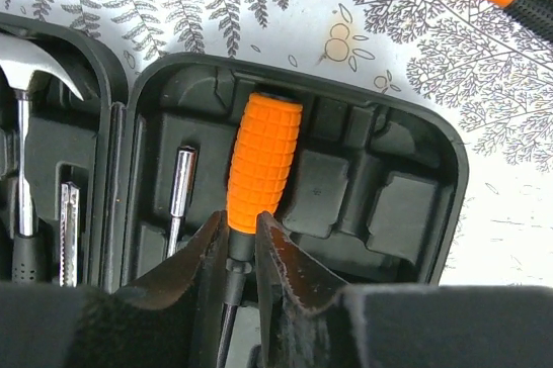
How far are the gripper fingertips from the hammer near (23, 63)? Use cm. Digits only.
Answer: 12.7
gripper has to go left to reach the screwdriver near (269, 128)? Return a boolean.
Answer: False
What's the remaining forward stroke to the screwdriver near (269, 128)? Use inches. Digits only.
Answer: 1.4
